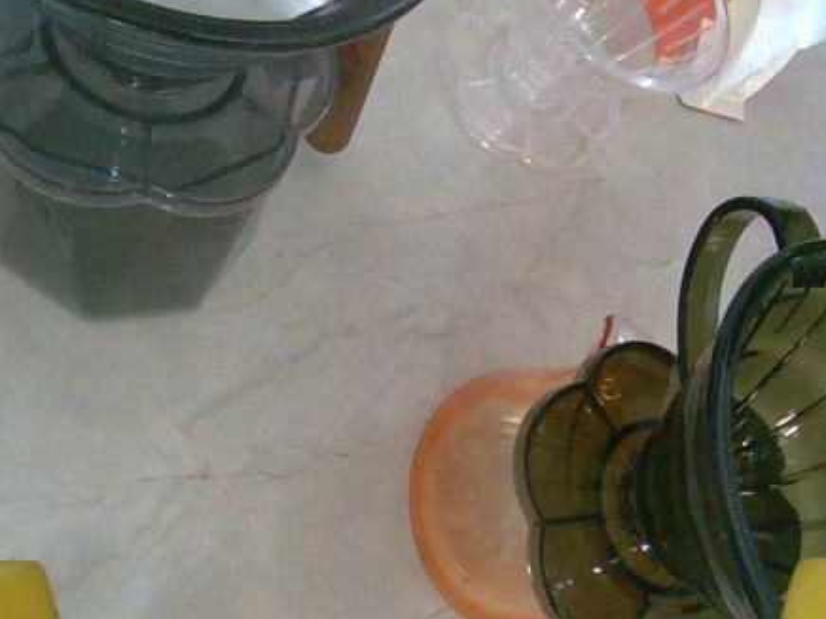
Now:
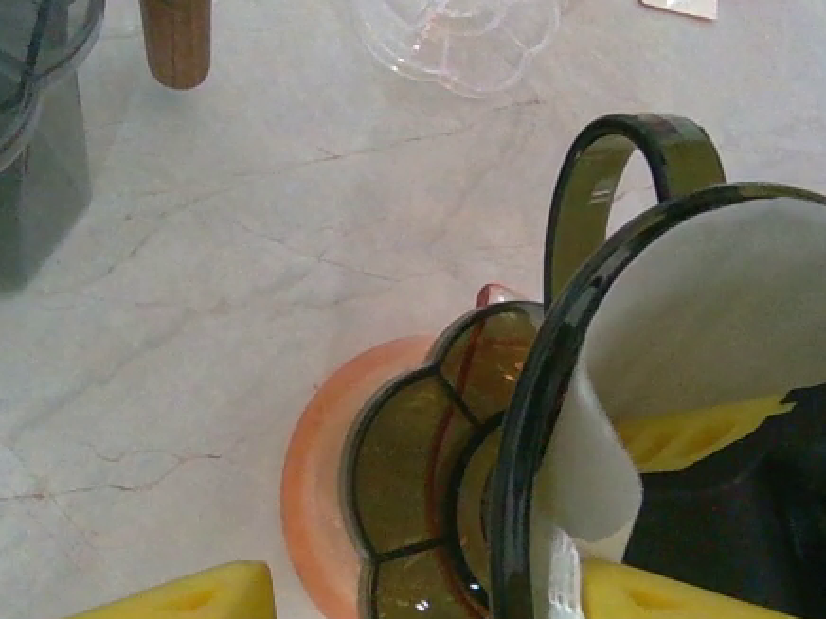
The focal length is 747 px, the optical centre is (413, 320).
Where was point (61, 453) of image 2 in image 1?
[224, 442]
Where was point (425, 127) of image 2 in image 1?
[510, 196]
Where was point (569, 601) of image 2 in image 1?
moved
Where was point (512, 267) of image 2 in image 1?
[582, 316]
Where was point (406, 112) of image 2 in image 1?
[495, 183]
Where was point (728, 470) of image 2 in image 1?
moved
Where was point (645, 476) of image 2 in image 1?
moved
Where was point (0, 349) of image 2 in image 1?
[179, 353]
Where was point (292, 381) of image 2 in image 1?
[405, 397]
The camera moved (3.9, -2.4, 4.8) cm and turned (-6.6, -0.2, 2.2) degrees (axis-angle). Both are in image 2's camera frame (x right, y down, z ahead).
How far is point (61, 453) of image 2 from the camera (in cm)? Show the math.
Match in image 1: (224, 442)
Lens distortion: small
With the camera's turn undone = (224, 442) rotated by (6.6, 0.2, -2.2) degrees = (232, 362)
Disparity in x = 232 − 61 = 171 px
Pixels from centre = 232 − 413 = -181 px
Depth = (focal length × move right − pixels from centre × move ahead) / disparity = (747 × 3.9 − (-181) × 4.8) / 171 = (2913.3 − (-868.8)) / 171 = 3782.1 / 171 = 22.1 cm
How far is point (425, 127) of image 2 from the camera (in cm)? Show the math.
Match in image 1: (510, 196)
Lens distortion: small
With the camera's turn undone = (510, 196) rotated by (6.6, 0.2, -2.2) degrees = (509, 102)
Disparity in x = 509 − 425 = 84 px
Pixels from centre = 509 − 413 = 96 px
Depth = (focal length × move right − pixels from centre × move ahead) / disparity = (747 × 3.9 − 96 × 4.8) / 84 = (2913.3 − 460.8) / 84 = 2452.5 / 84 = 29.2 cm
